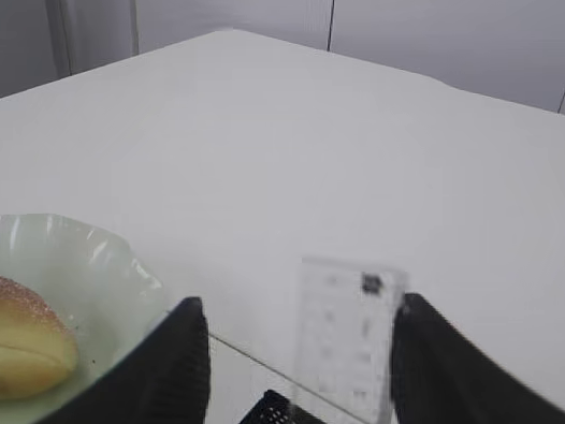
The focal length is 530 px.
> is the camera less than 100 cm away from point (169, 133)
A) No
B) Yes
B
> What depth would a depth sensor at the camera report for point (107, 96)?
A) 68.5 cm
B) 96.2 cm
A
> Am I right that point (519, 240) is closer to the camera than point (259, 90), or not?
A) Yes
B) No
A
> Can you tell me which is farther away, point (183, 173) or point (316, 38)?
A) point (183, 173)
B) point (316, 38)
B
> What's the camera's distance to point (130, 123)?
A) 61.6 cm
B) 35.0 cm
A
